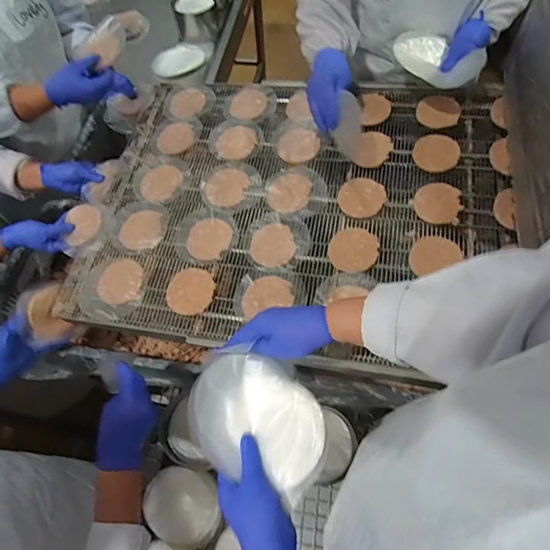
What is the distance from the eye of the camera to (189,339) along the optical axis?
658 millimetres

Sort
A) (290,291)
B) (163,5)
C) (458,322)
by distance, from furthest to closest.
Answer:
(163,5)
(290,291)
(458,322)

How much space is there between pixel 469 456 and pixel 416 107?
79.7 centimetres

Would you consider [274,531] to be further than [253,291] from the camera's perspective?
No

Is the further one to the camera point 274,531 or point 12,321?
point 12,321

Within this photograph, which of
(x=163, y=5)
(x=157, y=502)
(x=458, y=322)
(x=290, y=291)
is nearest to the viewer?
(x=458, y=322)

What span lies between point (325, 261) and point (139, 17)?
49.42 inches

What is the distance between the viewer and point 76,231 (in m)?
0.79

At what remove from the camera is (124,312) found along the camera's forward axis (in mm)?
691

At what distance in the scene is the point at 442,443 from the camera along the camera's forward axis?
0.703 ft

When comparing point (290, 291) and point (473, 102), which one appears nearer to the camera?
point (290, 291)

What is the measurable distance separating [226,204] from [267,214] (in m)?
0.09

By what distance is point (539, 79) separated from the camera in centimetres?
59.0

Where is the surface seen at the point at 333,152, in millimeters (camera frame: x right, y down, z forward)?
(118, -246, 792)

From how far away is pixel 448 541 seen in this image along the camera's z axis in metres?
0.17

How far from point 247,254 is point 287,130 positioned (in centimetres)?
29.7

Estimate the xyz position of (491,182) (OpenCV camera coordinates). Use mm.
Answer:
(400, -171, 727)

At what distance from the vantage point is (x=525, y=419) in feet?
0.62

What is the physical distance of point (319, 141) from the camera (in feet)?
2.62

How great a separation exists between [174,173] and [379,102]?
1.492 ft

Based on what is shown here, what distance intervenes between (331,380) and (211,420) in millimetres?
327

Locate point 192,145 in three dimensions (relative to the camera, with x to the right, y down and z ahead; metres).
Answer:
(-0.180, -0.281, 0.854)

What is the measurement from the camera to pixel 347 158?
754 mm
